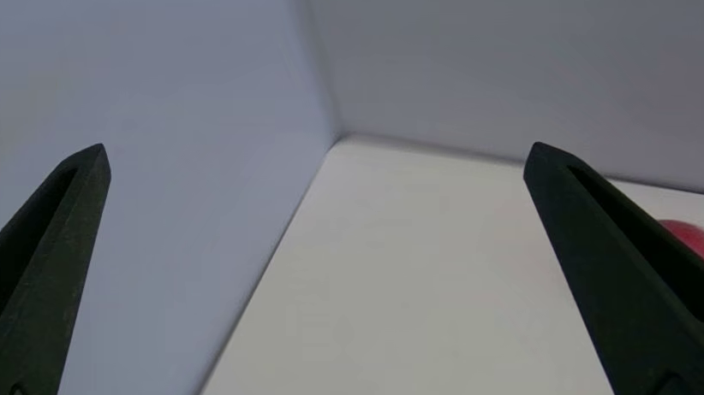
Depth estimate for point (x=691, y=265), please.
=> 91 mm
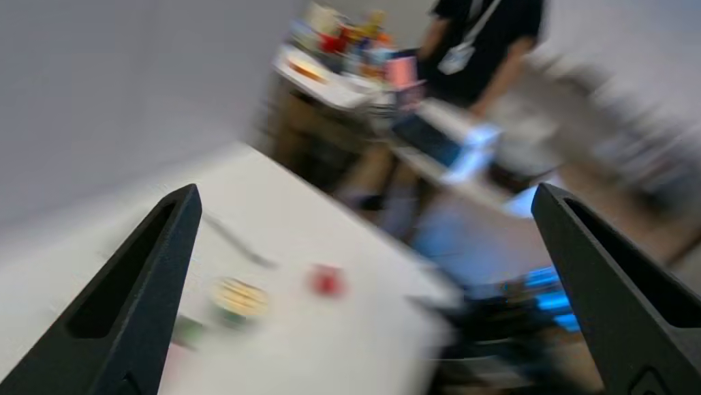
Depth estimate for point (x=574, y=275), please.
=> 102 mm
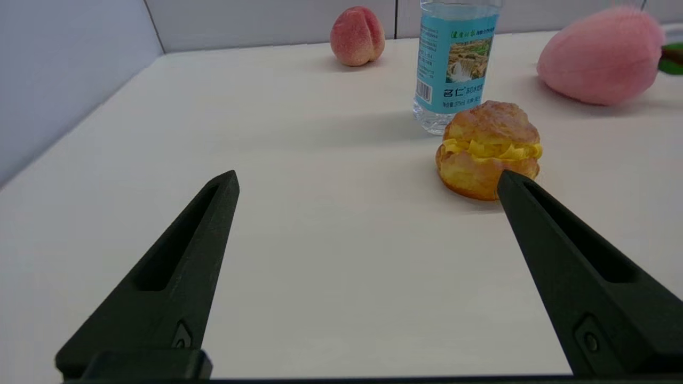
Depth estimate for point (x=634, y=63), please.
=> 327 mm
